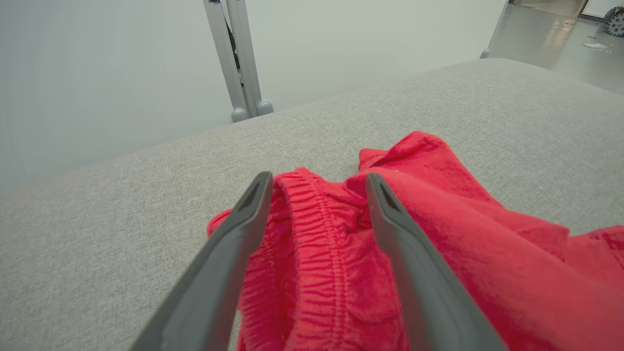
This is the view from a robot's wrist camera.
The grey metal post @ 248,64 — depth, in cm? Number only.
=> 54.9
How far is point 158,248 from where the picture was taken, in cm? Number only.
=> 17.0
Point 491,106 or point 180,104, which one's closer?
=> point 491,106
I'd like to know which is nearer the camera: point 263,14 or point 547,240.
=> point 547,240
